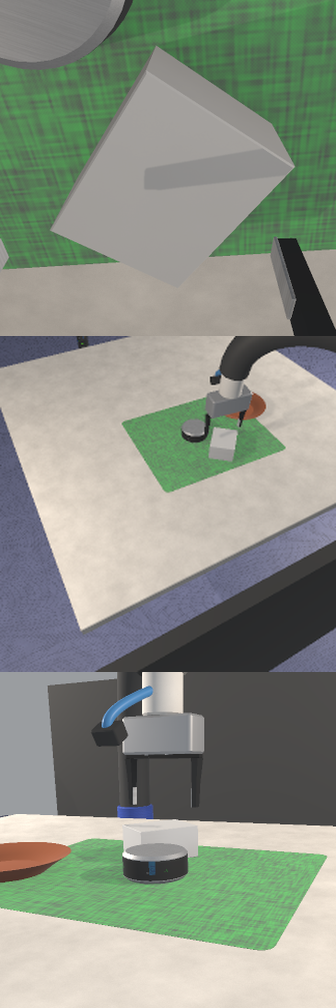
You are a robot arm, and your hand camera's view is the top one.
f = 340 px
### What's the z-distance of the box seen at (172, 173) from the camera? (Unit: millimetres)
145 millimeters

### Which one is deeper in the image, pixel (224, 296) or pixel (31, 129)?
Pixel (224, 296)

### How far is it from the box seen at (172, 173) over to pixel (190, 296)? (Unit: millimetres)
148 millimeters

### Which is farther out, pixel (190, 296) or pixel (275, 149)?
Pixel (190, 296)

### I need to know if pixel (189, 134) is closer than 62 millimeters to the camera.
No

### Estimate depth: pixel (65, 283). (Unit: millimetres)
256 millimeters

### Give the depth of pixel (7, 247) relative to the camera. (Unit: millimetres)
239 millimeters

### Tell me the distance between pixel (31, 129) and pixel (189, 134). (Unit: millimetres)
101 millimeters

